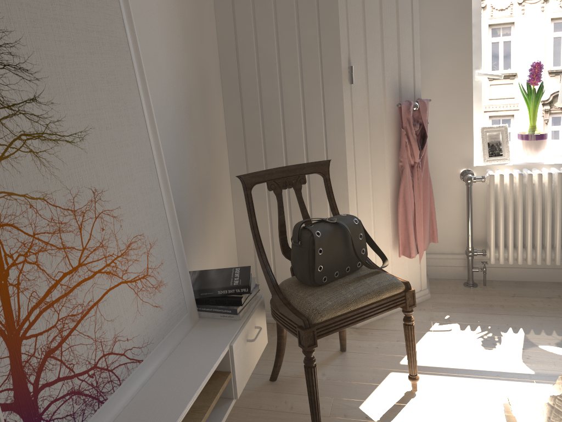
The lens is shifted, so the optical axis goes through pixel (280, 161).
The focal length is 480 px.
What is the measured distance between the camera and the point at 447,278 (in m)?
2.96

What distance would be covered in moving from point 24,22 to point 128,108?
0.42 metres

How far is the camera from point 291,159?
2413 millimetres

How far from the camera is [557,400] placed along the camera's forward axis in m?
1.57

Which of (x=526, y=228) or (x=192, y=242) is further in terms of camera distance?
(x=526, y=228)

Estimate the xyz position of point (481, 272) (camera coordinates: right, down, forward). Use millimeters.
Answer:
(1202, 662, 2901)

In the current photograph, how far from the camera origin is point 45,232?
1.10 metres

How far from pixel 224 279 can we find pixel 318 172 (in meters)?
0.66

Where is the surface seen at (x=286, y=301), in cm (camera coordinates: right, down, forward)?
(2, 51, 178)

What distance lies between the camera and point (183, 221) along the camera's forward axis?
1.98m

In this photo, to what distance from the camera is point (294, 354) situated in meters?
2.26

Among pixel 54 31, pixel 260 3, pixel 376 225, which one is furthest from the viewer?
pixel 376 225

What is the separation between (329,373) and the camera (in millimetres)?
2095

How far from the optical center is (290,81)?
7.70 feet

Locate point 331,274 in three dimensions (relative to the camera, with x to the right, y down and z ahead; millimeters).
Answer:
(193, 427, 1843)

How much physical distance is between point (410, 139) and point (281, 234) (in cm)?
86

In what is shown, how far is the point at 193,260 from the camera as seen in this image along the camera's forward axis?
6.77 ft

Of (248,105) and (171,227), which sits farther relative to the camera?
(248,105)

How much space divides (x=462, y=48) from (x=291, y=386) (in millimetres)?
1984

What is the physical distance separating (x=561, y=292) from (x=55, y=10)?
2797 millimetres

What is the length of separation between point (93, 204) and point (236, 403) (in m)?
1.13

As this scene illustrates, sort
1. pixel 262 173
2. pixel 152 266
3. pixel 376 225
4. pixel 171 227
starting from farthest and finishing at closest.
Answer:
pixel 376 225
pixel 262 173
pixel 171 227
pixel 152 266

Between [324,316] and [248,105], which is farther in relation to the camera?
[248,105]
